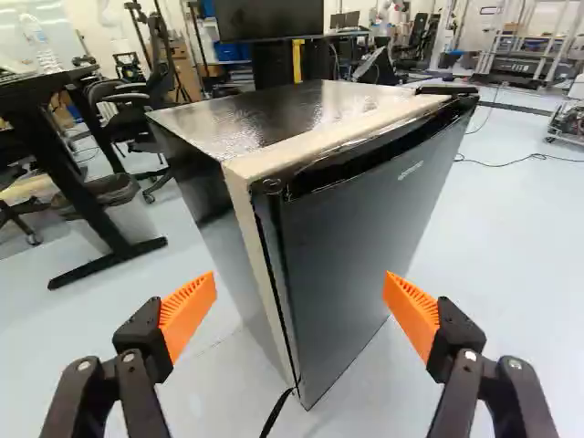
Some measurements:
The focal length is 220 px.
Input: How much larger is the depth of the spot at (57, 237) than that of the spot at (243, 210)? Roughly is fine. Don't use digits.
Output: one hundred five centimetres
Input: How far away does the spot at (98, 329) sit from the point where this was shot? Roughly is fine. Don't use digits.
Output: eighty-five centimetres
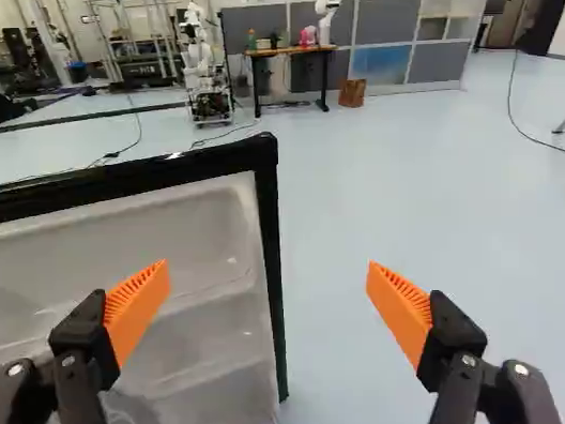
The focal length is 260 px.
Input: How much larger is the depth of the spot at (202, 38) than that of the spot at (239, 382)? Roughly is fine. Don't use digits.
Output: one hundred ninety-two centimetres
Input: How far away does the spot at (399, 243) sit from the point where this was shot? Roughly is fine. Don't use digits.
Output: one hundred thirty-nine centimetres
